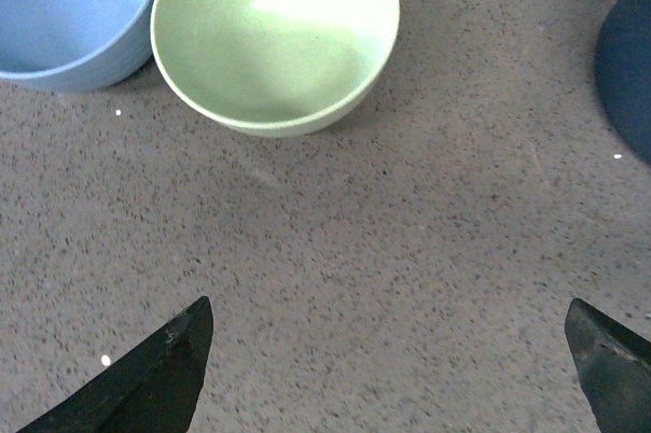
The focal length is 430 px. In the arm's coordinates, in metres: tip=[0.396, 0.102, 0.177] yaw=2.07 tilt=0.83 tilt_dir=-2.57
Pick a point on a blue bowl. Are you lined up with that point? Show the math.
Blue bowl: at (75, 4)
Going straight down, the gripper lands at: (375, 331)
Offset right in the picture: about -0.210 m
Offset up in the picture: about 0.218 m
Picture right, in the arm's axes = (cos(yaw), sin(yaw)) = (cos(2.07), sin(2.07)) = (-0.479, 0.878)
Picture up, in the arm's axes = (-sin(yaw), cos(yaw)) = (-0.878, -0.479)
Move = offset right * picture right + offset up * picture up = -0.210 * (-0.479, 0.878) + 0.218 * (-0.878, -0.479) = (-0.091, -0.289) m
New position = tip + move = (0.396, 0.102) + (-0.091, -0.289) = (0.305, -0.187) m
Length of the move = sqrt((-0.091)^2 + (-0.289)^2) = 0.303 m
Lined up (within 0.02 m)? 0.303 >= 0.02, so no
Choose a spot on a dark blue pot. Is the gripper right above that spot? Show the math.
Dark blue pot: at (642, 47)
Going straight down, the gripper lands at: (375, 331)
Offset right in the picture: about 0.139 m
Offset up in the picture: about 0.143 m
Picture right, in the arm's axes = (cos(yaw), sin(yaw)) = (cos(2.07), sin(2.07)) = (-0.479, 0.878)
Picture up, in the arm's axes = (-sin(yaw), cos(yaw)) = (-0.878, -0.479)
Move = offset right * picture right + offset up * picture up = 0.139 * (-0.479, 0.878) + 0.143 * (-0.878, -0.479) = (-0.192, 0.054) m
New position = tip + move = (0.396, 0.102) + (-0.192, 0.054) = (0.204, 0.156) m
Length of the move = sqrt((-0.192)^2 + 0.054^2) = 0.199 m
Lined up (within 0.02 m)? 0.199 >= 0.02, so no
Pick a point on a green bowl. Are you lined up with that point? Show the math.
Green bowl: at (274, 39)
Going straight down, the gripper lands at: (375, 331)
Offset right in the picture: about -0.068 m
Offset up in the picture: about 0.189 m
Picture right, in the arm's axes = (cos(yaw), sin(yaw)) = (cos(2.07), sin(2.07)) = (-0.479, 0.878)
Picture up, in the arm's axes = (-sin(yaw), cos(yaw)) = (-0.878, -0.479)
Move = offset right * picture right + offset up * picture up = -0.068 * (-0.479, 0.878) + 0.189 * (-0.878, -0.479) = (-0.133, -0.150) m
New position = tip + move = (0.396, 0.102) + (-0.133, -0.150) = (0.263, -0.048) m
Length of the move = sqrt((-0.133)^2 + (-0.150)^2) = 0.200 m
Lined up (within 0.02 m)? 0.200 >= 0.02, so no
